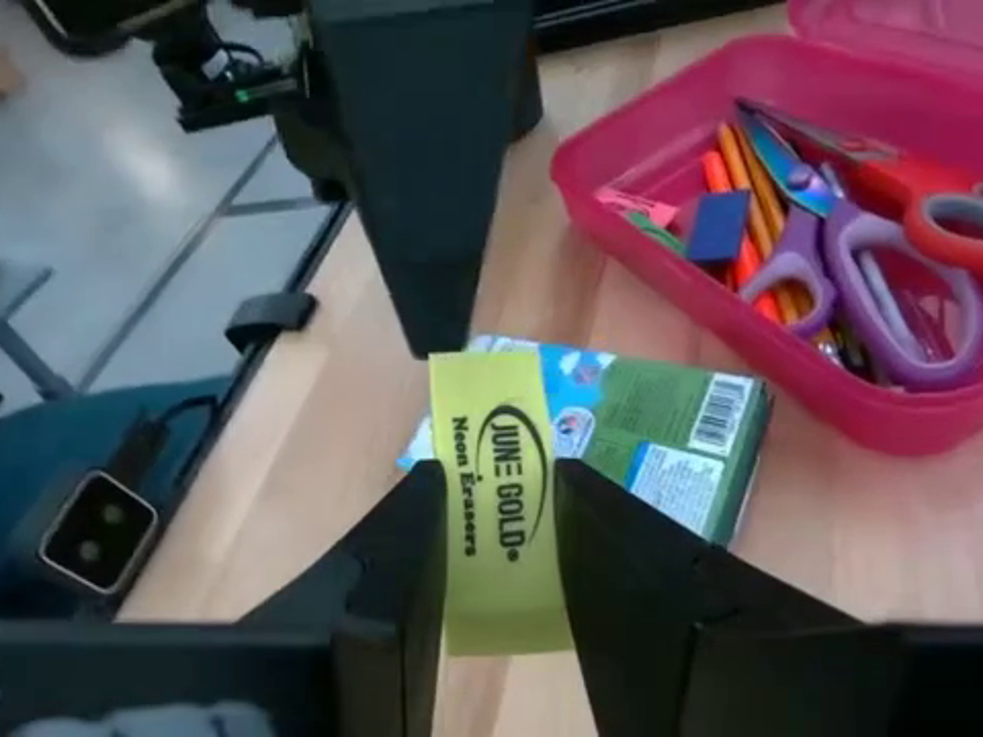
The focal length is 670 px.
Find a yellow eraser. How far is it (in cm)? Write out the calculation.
Pixel: (506, 621)
Opposite edges: (486, 355), (509, 653)
Span in the image = √((509 - 486)² + (653 - 355)²) = 299 px
Real span ≈ 4.9 cm
Distance from the camera = focal length × real span / span in the image = 670 × 4.9 / 299 = 11.0 cm
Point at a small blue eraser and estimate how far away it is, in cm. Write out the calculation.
Pixel: (721, 207)
Opposite edges: (694, 222), (742, 233)
Span in the image = √((742 - 694)² + (233 - 222)²) = 49 px
Real span ≈ 2.1 cm
Distance from the camera = focal length × real span / span in the image = 670 × 2.1 / 49 = 28.7 cm
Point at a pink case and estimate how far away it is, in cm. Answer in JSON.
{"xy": [941, 74], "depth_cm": 26.7}
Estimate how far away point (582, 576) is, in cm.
8.8
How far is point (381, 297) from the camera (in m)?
0.373
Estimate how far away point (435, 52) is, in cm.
9.3
